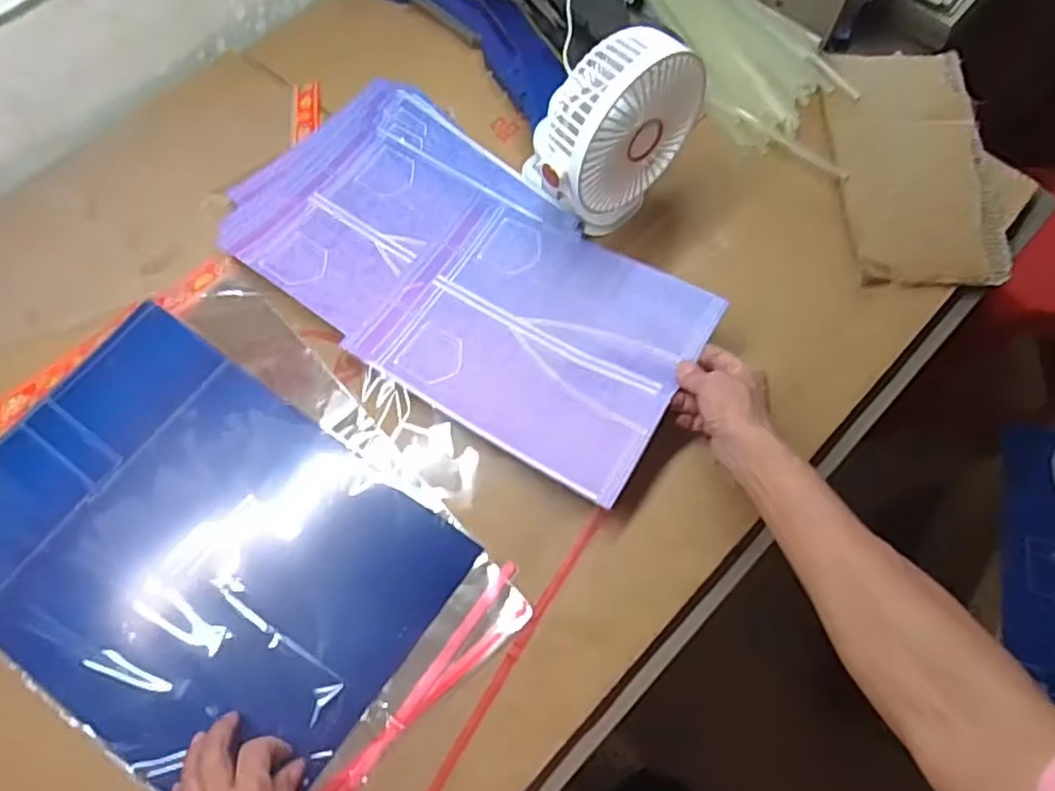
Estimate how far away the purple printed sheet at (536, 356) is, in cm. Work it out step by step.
Opposite edges: (417, 261), (667, 407)
Physical span ≈ 26.1 cm
Span in the image = √((667 − 417)² + (407 − 261)²) = 290 px
Focal length ≈ 680 px
Depth = focal length × physical span / span in the image = 680 × 26.1 / 290 = 61.2 cm
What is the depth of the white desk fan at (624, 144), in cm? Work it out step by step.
Opposite edges: (678, 40), (558, 205)
Physical span ≈ 18.3 cm
Span in the image = √((678 − 558)² + (205 − 40)²) = 204 px
Depth = focal length × physical span / span in the image = 680 × 18.3 / 204 = 61.0 cm
